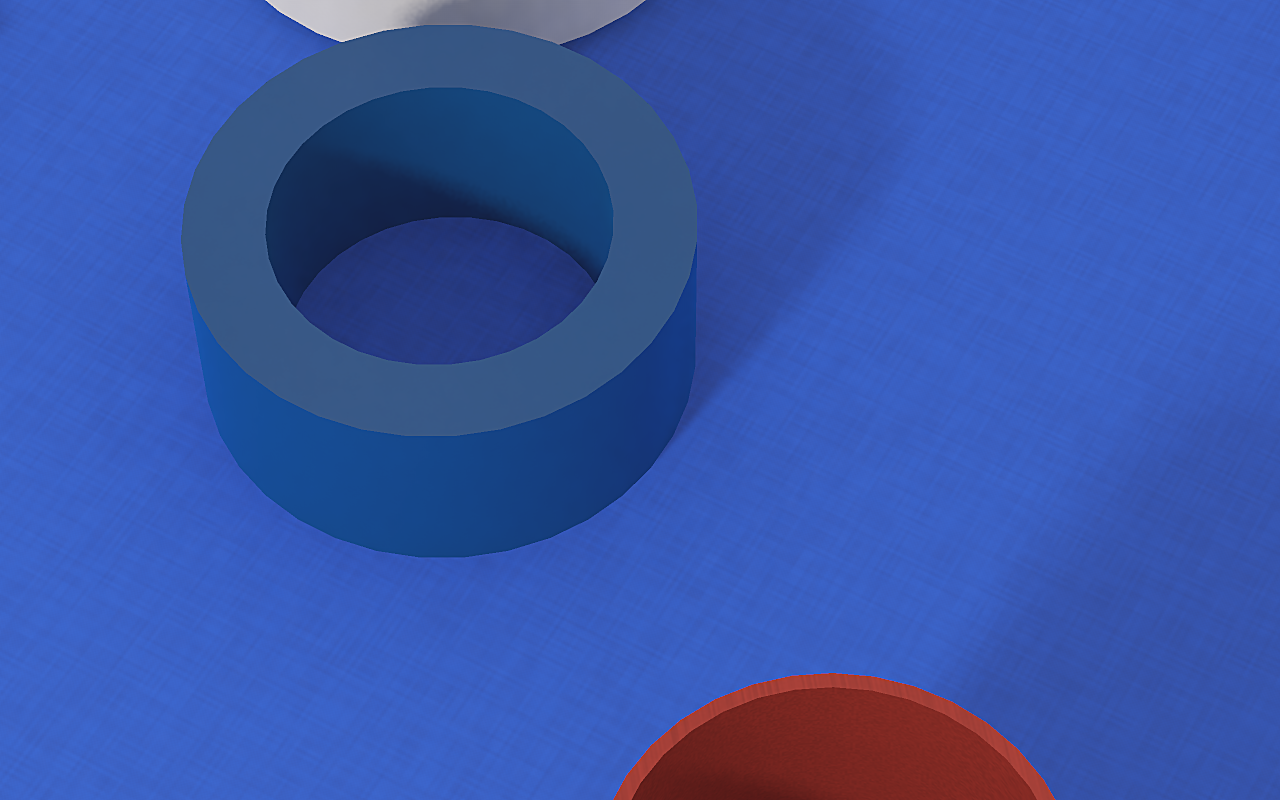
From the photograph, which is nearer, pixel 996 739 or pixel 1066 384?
pixel 996 739

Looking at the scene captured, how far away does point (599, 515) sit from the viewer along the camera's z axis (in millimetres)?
810

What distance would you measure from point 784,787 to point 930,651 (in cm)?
10.7

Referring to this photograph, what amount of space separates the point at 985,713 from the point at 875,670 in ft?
0.084

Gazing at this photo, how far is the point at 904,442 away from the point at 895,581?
3.7 centimetres

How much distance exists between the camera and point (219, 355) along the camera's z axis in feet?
2.568

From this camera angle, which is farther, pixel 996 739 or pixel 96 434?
pixel 96 434

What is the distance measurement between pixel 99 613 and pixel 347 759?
2.62 inches

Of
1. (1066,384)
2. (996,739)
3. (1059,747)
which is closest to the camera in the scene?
(996,739)

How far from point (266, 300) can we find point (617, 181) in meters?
0.082

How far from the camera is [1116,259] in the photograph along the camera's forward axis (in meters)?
0.850

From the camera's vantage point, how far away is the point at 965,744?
2.191 feet

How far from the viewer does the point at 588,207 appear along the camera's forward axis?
825 millimetres

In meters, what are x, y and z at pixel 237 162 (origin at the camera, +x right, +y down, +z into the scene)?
(-0.089, -0.052, 0.806)

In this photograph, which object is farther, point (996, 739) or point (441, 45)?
point (441, 45)

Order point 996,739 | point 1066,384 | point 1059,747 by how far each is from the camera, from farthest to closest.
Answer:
point 1066,384 > point 1059,747 > point 996,739

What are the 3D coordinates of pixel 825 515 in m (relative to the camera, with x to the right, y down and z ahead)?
(0.041, 0.026, 0.810)

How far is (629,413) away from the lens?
2.592 ft

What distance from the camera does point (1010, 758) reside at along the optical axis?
661mm

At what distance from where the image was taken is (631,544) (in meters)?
0.806

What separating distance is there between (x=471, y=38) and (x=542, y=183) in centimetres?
3.7

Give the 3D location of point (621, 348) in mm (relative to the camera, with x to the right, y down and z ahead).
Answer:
(-4, -11, 777)

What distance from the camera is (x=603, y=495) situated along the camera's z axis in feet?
2.647
